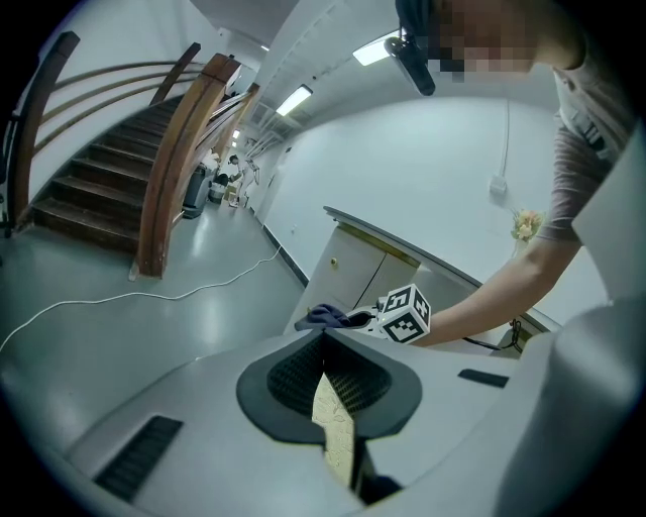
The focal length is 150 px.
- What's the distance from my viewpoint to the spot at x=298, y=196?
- 6.8 ft
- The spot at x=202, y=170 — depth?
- 4.6 ft
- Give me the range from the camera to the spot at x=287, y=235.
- 6.7 ft
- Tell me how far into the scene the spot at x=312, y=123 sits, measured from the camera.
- 8.0 ft
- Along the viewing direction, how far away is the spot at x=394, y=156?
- 3.4 ft
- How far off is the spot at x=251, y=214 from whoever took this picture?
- 11.6 ft
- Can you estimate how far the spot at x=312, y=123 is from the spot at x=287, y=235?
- 7.8 ft
